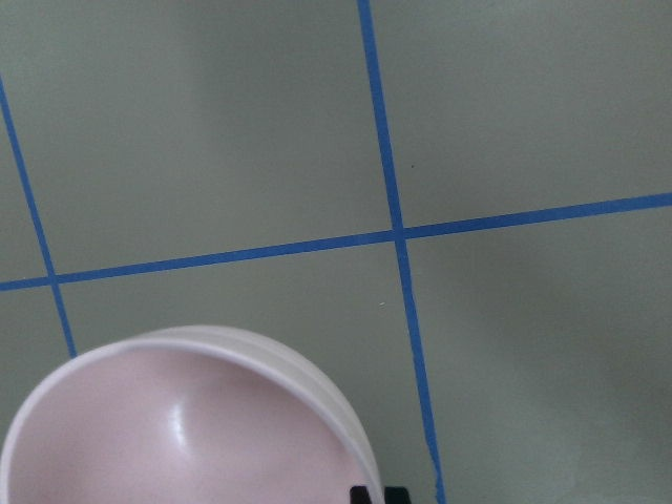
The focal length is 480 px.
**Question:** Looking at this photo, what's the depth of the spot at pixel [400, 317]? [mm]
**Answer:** 443 millimetres from the camera.

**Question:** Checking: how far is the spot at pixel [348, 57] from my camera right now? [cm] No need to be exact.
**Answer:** Its depth is about 41 centimetres.

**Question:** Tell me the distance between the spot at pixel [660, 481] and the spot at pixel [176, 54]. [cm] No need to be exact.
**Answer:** It comes to 57 centimetres.

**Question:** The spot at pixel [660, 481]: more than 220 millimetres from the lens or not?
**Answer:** Yes.

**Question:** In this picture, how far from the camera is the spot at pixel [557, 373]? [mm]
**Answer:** Somewhere near 416 millimetres.

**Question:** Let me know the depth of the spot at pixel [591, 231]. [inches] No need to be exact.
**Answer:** Approximately 15 inches.

